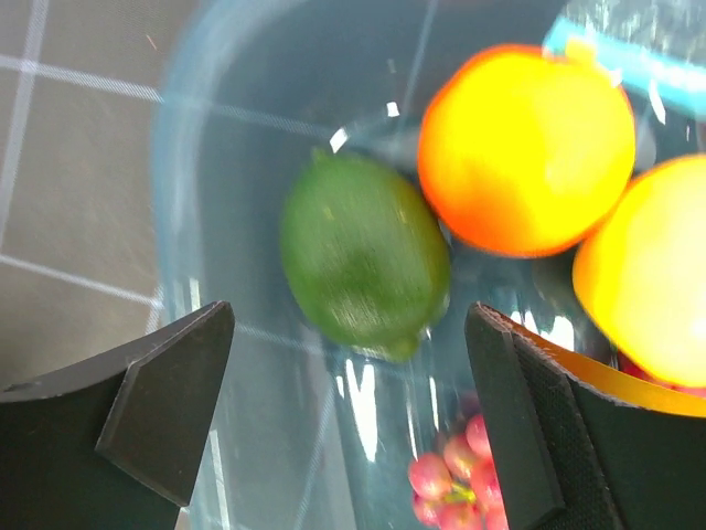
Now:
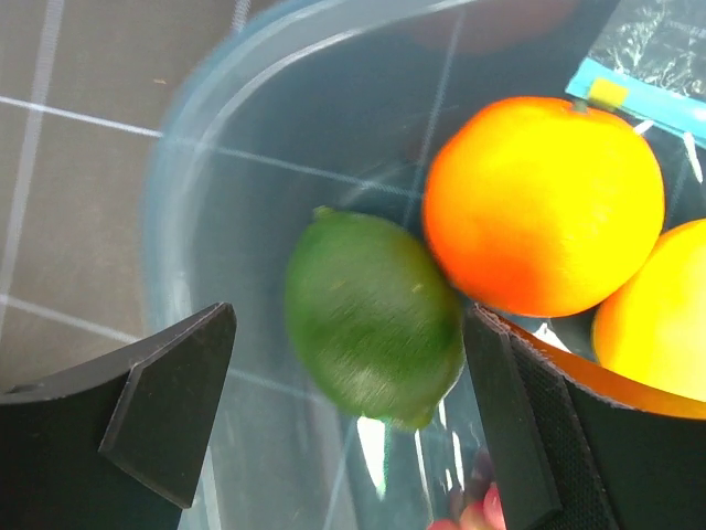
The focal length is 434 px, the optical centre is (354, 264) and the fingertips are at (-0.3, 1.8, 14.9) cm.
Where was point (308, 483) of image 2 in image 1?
[301, 435]
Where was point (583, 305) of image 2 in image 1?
[564, 244]
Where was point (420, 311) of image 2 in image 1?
[411, 252]
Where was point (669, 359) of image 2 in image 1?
[643, 296]
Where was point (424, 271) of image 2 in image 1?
[415, 214]
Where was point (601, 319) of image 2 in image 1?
[581, 258]
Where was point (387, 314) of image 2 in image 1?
[380, 256]
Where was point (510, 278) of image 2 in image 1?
[497, 219]
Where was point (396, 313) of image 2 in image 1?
[388, 255]
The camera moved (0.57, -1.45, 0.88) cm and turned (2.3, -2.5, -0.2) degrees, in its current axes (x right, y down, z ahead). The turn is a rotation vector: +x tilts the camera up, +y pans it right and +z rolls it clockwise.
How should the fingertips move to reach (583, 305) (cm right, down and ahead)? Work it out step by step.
Same point in image 1: (564, 244)
Lens distortion: small
Without the rotation = (564, 244) rotated by (-2.3, 2.5, 0.2) degrees = (588, 262)
Parallax in y = 262 - 305 = -43 px
Pixels from centre = 262 - 264 = -2 px
Depth = (focal length * move down - pixels from centre * move ahead) / parallax = (434 * (-1.45) - (-2) * 0.88) / (-43) = (-629.3 - (-1.76)) / (-43) = -627.54 / (-43) = 14.6 cm
Right of the camera = (x - centre x) * depth / focal length = (583 - 354) * 14.6 / 434 = 7.7 cm
Down from the camera = (y - centre y) * depth / focal length = (305 - 264) * 14.6 / 434 = 1.4 cm
Offset = (right, down, depth) - fingertips = (7.7, 1.4, 14.6) - (-0.3, 1.8, 14.9) = (8.0, -0.4, -0.3) cm
Between the fingers? no
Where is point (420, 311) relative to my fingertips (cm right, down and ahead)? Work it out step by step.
Same point in image 1: (411, 252)
Lens distortion: small
Without the rotation = (411, 252) rotated by (-2.3, 2.5, 0.2) degrees = (430, 270)
Parallax in y = 270 - 311 = -41 px
Pixels from centre = 270 - 264 = 6 px
Depth = (focal length * move down - pixels from centre * move ahead) / parallax = (434 * (-1.45) - 6 * 0.88) / (-41) = (-629.3 - 5.28) / (-41) = -634.58 / (-41) = 15.5 cm
Right of the camera = (x - centre x) * depth / focal length = (420 - 354) * 15.5 / 434 = 2.4 cm
Down from the camera = (y - centre y) * depth / focal length = (311 - 264) * 15.5 / 434 = 1.7 cm
Offset = (right, down, depth) - fingertips = (2.4, 1.7, 15.5) - (-0.3, 1.8, 14.9) = (2.7, -0.1, 0.6) cm
Between the fingers? maybe
